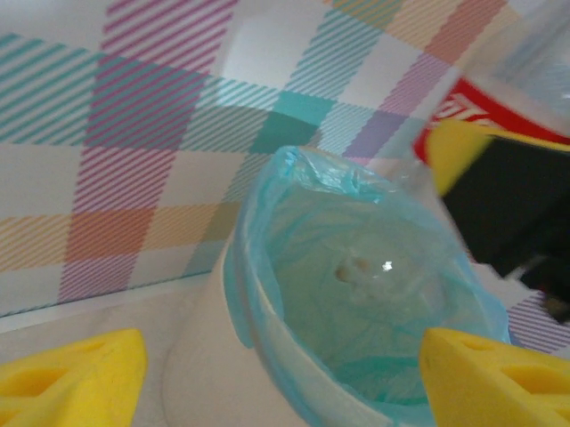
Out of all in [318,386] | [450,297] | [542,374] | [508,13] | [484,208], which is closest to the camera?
[542,374]

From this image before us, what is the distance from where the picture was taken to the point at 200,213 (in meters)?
0.46

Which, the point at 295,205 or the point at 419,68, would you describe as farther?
the point at 419,68

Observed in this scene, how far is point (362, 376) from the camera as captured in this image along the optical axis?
0.41 metres

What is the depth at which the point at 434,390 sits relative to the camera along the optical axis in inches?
3.39

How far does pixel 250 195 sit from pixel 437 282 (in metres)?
0.24

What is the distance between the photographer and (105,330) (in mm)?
450

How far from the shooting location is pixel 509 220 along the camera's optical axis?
14.6cm

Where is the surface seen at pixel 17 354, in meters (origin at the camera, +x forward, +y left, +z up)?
(0.387, 0.294, -0.157)

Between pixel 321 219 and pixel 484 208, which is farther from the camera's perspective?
pixel 321 219

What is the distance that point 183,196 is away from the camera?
416mm

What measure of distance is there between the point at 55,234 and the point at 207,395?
0.23 metres

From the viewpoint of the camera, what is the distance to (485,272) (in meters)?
0.65

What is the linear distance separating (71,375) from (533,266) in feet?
0.58

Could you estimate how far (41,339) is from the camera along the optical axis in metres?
0.41

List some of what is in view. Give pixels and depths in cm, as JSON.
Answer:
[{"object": "teal liner", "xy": [356, 267], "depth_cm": 46.7}]

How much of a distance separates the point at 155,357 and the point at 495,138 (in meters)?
0.46

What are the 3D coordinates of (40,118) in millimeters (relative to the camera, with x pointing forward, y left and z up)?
(259, 179, 72)
